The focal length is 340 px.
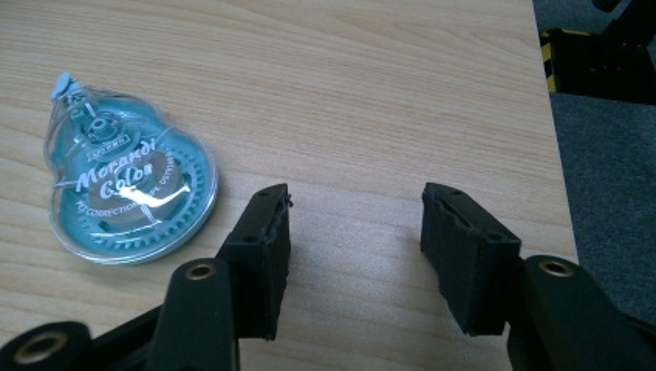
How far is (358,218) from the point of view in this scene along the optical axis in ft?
0.389

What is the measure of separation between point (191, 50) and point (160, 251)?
108 millimetres

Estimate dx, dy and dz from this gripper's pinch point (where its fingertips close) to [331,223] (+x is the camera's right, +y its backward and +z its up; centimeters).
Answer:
(-0.7, -0.5, -0.7)

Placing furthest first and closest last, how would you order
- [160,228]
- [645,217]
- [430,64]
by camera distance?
[645,217], [430,64], [160,228]

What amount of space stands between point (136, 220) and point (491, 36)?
18.2cm

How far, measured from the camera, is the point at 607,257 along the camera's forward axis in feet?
2.595

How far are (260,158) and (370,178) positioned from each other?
0.142 ft

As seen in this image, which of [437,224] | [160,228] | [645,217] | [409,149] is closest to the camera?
[437,224]

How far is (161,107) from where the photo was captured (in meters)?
0.146

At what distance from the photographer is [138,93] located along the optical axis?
15.0 centimetres

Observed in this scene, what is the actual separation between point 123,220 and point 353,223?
0.075 meters

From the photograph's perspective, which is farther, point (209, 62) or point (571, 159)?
point (571, 159)

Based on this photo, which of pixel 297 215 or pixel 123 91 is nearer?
pixel 297 215

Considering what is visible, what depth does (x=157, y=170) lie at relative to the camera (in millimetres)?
111

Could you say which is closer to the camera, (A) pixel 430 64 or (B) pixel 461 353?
(B) pixel 461 353

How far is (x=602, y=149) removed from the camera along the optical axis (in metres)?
0.952

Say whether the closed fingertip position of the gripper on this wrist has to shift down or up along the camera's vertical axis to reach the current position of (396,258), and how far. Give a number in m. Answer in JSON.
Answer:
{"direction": "down", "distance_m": 0.018}

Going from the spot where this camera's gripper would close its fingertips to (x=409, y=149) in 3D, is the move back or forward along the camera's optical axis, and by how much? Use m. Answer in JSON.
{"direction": "forward", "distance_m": 0.022}

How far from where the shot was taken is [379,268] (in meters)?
0.109

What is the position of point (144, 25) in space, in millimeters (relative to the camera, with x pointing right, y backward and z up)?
(-97, -177, 85)

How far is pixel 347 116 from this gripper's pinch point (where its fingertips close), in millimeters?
47

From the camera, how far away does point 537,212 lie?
0.393ft

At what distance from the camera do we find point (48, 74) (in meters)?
0.156

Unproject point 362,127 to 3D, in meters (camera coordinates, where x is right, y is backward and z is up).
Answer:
(0.015, -0.140, 0.024)

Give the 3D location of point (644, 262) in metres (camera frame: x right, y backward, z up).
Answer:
(0.742, -0.783, -0.180)

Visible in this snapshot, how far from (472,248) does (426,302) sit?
0.043m

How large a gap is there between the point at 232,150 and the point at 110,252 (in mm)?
55
